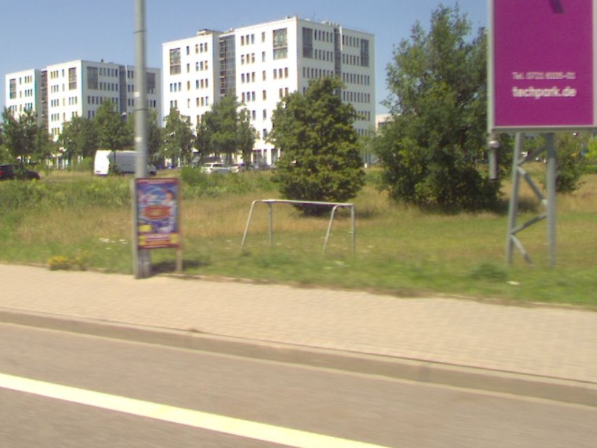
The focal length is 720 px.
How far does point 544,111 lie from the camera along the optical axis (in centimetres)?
1628

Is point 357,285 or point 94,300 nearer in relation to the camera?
point 94,300

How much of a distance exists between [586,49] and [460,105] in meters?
36.4

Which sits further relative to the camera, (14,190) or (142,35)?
(14,190)

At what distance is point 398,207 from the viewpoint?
166ft

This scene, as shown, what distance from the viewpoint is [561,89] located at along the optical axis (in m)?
16.4

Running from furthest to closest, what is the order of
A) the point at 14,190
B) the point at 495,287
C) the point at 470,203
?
the point at 470,203 > the point at 14,190 > the point at 495,287

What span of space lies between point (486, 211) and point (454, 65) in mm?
9667

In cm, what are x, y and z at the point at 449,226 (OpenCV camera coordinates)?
(802, 9, 4246)

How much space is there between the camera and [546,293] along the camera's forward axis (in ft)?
26.8

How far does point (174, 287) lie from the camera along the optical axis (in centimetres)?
858

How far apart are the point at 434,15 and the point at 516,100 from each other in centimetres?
3798

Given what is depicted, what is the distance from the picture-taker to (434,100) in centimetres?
4754

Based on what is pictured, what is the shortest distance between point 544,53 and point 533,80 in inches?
23.9

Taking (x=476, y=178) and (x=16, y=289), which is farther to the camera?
(x=476, y=178)

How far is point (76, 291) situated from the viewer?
8.36 metres

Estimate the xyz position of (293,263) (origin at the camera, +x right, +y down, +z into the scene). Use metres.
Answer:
(-0.11, 0.51, 9.97)

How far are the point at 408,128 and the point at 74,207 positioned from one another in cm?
2277

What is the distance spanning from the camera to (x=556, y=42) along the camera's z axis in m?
16.2

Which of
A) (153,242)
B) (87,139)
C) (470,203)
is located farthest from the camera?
(87,139)

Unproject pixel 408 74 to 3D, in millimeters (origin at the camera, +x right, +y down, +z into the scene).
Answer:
(7119, -9658, 50444)

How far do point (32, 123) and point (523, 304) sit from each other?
5067 centimetres

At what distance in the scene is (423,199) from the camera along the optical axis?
161 ft
